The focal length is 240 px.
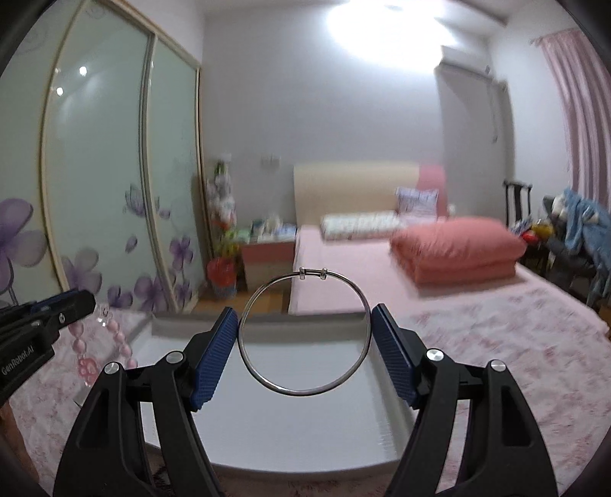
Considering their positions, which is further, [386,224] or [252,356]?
[386,224]

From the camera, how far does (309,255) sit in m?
1.532

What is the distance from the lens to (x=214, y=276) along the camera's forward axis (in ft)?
6.196

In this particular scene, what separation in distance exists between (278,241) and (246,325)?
5.272 feet

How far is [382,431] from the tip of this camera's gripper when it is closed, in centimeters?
14.3

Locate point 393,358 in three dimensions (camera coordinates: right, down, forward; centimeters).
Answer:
(3.4, 4.3, 8.0)

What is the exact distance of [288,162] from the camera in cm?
207.9

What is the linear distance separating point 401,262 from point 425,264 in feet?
0.964

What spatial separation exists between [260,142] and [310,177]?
1.914 ft

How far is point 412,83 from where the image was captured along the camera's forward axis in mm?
1815

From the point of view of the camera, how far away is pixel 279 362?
25.7 cm

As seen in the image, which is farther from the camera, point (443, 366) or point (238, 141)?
point (238, 141)

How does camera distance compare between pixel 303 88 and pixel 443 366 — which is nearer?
pixel 443 366

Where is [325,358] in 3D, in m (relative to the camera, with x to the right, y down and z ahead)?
(0.025, 0.131, 0.259)

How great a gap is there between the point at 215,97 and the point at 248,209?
1.228 meters

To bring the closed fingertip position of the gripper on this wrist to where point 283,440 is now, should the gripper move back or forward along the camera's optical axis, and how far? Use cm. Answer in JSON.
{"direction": "forward", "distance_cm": 2.5}

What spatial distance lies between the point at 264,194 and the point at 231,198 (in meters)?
0.322

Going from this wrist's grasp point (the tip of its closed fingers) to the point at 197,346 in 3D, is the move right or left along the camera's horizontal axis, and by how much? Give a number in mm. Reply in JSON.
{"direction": "left", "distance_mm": 42}

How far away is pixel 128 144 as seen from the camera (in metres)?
1.041

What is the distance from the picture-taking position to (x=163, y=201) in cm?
145.3

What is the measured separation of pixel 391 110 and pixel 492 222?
1.496 m

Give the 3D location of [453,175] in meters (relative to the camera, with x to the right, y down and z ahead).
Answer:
(1.583, -0.781, 2.067)

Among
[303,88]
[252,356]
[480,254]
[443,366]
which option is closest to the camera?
[443,366]

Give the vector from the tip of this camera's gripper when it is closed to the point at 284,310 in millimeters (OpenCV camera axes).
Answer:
(-157, 432, 1612)

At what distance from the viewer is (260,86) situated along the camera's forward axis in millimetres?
1867

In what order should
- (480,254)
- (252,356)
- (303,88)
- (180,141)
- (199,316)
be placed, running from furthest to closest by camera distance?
1. (303,88)
2. (180,141)
3. (480,254)
4. (199,316)
5. (252,356)

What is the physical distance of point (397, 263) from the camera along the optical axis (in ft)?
4.265
